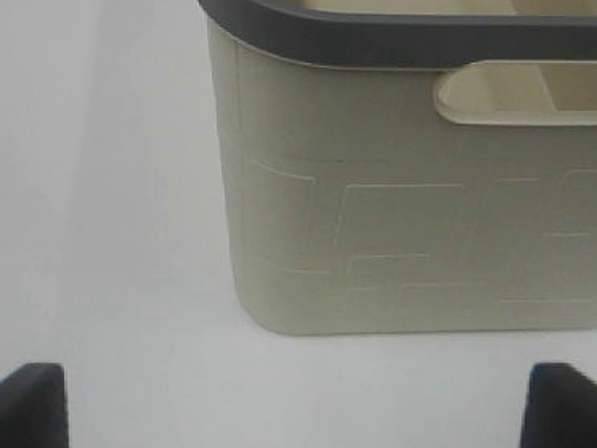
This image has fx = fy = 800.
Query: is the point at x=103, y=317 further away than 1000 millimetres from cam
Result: No
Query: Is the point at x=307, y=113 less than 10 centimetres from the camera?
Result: No
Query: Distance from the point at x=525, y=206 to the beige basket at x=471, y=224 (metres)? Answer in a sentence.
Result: The real-world distance between the beige basket at x=471, y=224 and the point at x=525, y=206 is approximately 0.022 metres.
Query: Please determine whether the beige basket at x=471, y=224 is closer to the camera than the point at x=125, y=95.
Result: Yes
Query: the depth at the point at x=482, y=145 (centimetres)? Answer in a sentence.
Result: Looking through the camera, the point at x=482, y=145 is about 27.5 centimetres away.
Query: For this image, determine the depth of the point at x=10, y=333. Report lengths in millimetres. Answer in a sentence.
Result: Along the camera's viewing axis, the point at x=10, y=333 is 404 millimetres out.
